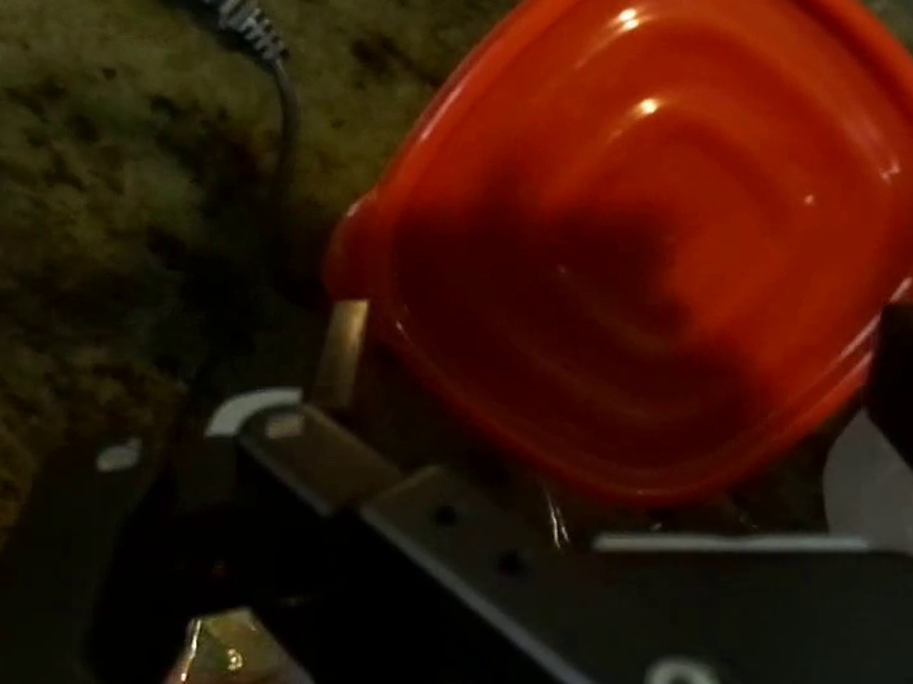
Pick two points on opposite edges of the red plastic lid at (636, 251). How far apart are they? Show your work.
True size ≈ 15.6 cm
Edge pixels: (478, 428), (859, 3)
Apparent size = √((859 − 478)² + (428 − 3)²) = 571 px
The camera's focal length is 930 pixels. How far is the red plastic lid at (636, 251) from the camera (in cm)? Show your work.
Distance from the camera = focal length × true size / apparent size = 930 × 15.6 / 571 = 25.4 cm
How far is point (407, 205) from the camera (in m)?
0.246
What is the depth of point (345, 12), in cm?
23.9
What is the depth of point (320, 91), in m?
0.246
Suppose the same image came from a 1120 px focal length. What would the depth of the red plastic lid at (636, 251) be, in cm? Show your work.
Distance from the camera = focal length × true size / apparent size = 1120 × 15.6 / 571 = 30.6 cm
